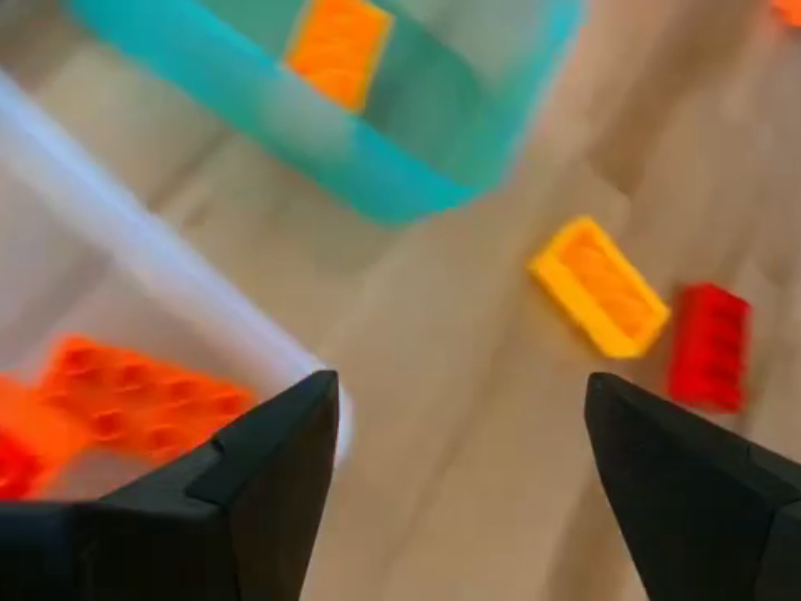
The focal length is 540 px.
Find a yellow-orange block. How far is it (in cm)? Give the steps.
Location: (583, 269)
Endpoints: (555, 238), (650, 343)
Size in the image = sqrt((650 - 555)^2 + (343 - 238)^2) = 142 px
Physical size: about 7.0 cm
Depth = focal length * physical size / size in the image = 540 * 7.0 / 142 = 26.6 cm
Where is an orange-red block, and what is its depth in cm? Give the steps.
Location: (149, 408)
Endpoints: (126, 453), (157, 361)
Size in the image = sqrt((157 - 126)^2 + (453 - 361)^2) = 97 px
Physical size: about 3.0 cm
Depth = focal length * physical size / size in the image = 540 * 3.0 / 97 = 16.7 cm
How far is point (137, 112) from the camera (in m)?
0.21
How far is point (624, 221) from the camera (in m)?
0.30
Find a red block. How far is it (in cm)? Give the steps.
Location: (713, 311)
Endpoints: (675, 344), (745, 350)
Size in the image = sqrt((745 - 675)^2 + (350 - 344)^2) = 70 px
Physical size: about 3.6 cm
Depth = focal length * physical size / size in the image = 540 * 3.6 / 70 = 27.8 cm
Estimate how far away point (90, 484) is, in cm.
18.5
